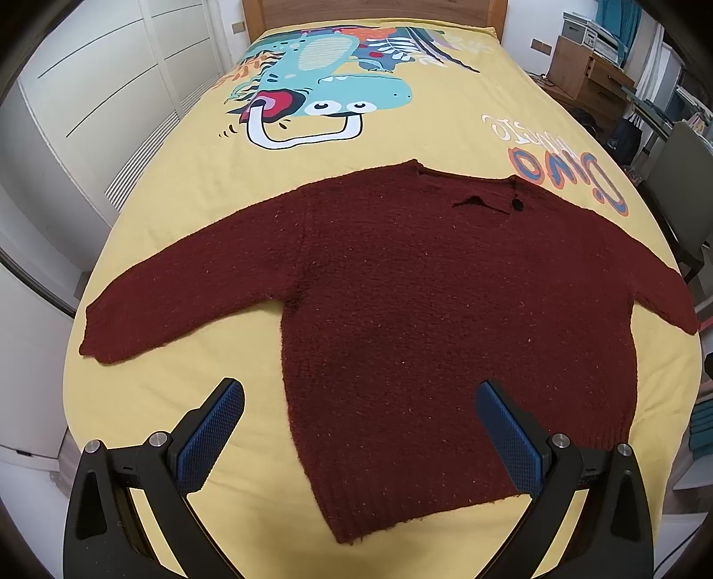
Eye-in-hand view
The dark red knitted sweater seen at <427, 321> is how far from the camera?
0.303 meters, roughly.

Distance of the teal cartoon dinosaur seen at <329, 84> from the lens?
Approximately 0.619 meters.

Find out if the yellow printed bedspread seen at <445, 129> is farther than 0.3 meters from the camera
yes

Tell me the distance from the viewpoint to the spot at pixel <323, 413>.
It's about 0.270 meters away.

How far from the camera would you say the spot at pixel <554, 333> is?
Depth: 0.294 meters.

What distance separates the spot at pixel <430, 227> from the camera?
Looks like 0.357 meters.

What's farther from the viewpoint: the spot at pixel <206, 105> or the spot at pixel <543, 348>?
The spot at pixel <206, 105> is the farther one.

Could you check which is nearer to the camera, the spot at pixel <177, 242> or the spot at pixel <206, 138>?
That would be the spot at pixel <177, 242>.

